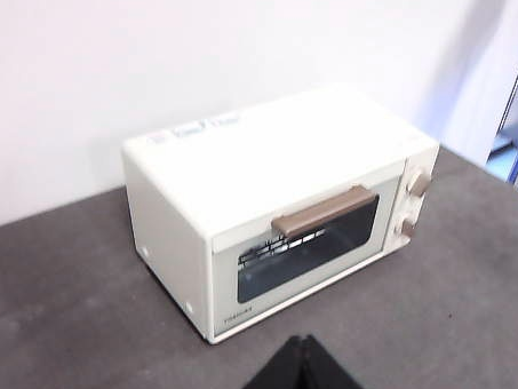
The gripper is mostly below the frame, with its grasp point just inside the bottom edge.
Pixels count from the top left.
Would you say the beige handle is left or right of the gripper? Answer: left
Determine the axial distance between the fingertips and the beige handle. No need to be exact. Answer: 43 centimeters
